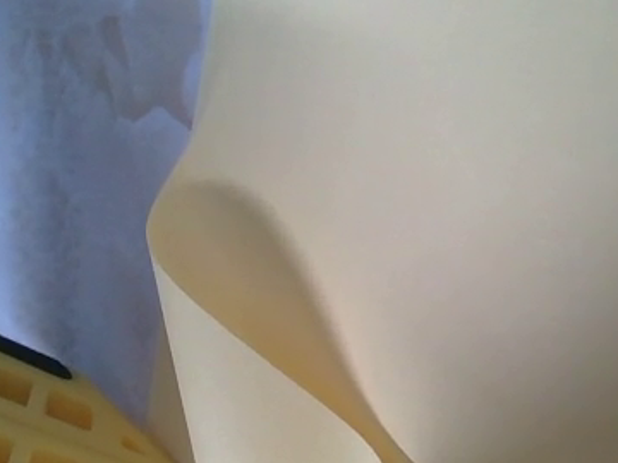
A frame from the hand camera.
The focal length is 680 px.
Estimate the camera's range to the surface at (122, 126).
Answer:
151 mm, roughly.
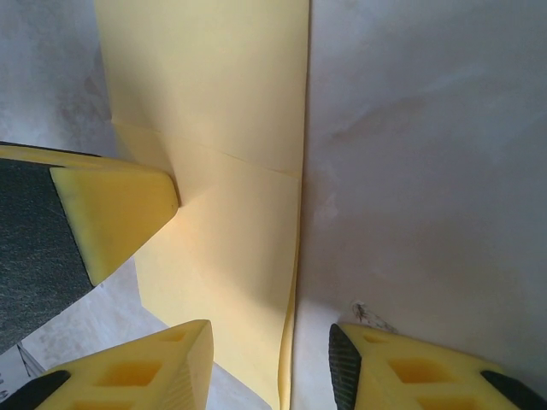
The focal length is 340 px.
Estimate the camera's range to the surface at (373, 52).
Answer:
65 mm, roughly.
